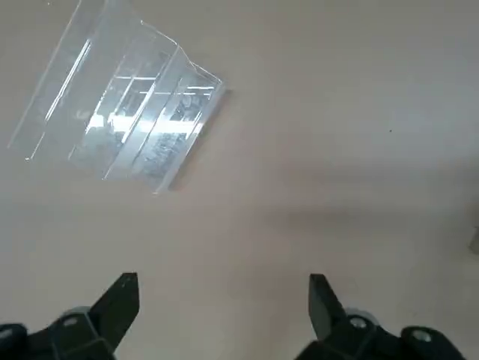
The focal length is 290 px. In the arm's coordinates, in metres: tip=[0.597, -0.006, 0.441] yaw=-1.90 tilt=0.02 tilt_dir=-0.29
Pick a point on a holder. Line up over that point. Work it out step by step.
Holder: pixel (120, 131)
Going straight down, the gripper lands at: (240, 186)
Gap right in the image: about -0.188 m
Gap up in the image: about 0.102 m
Image right, in the arm's axes = (cos(yaw), sin(yaw)) = (cos(-1.90), sin(-1.90)) = (-0.323, -0.946)
Image up, in the arm's axes = (-sin(yaw), cos(yaw)) = (0.946, -0.323)
Move = gap right * image right + gap up * image up = -0.188 * (-0.323, -0.946) + 0.102 * (0.946, -0.323) = (0.157, 0.145) m
Goal = tip + move = (0.597, -0.006) + (0.157, 0.145) = (0.754, 0.139) m
Distance to move = sqrt(0.157^2 + 0.145^2) = 0.214 m
Lined up to begin with (within 0.02 m)? 0.214 >= 0.02, so no
